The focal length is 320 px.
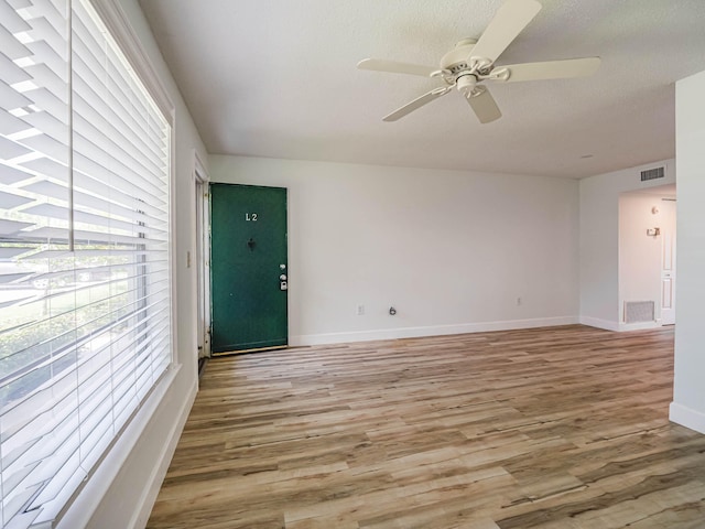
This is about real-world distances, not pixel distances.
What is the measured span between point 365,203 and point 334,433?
3055 mm

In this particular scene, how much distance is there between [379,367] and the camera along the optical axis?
11.3 ft

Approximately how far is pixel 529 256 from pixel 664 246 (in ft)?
7.19

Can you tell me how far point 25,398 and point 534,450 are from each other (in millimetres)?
2421

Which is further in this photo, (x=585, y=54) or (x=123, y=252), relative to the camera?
(x=585, y=54)

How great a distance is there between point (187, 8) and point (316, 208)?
9.15 ft

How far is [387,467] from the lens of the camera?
1840mm

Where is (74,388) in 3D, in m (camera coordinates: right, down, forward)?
(-0.82, 0.36, 0.94)

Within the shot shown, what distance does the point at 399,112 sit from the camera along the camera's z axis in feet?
7.11

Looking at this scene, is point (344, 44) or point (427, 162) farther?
point (427, 162)

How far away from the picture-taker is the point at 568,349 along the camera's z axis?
4027 mm

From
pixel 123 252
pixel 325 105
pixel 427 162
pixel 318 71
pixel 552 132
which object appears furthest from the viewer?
pixel 427 162

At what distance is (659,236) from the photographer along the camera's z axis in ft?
16.8

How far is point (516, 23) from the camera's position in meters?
1.35

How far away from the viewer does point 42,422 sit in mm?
835

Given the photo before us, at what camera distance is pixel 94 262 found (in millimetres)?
1139

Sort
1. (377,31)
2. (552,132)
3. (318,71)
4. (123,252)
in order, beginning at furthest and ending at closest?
(552,132), (318,71), (377,31), (123,252)

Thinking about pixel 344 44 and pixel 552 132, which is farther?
pixel 552 132

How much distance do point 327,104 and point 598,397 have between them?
3.34 metres

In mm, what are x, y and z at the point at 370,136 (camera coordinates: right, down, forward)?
(189, -1337, 3326)

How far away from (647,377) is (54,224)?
4.50 meters

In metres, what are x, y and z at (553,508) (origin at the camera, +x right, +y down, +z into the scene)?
(0.97, 1.18, 1.54)

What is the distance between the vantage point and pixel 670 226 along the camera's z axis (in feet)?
17.1
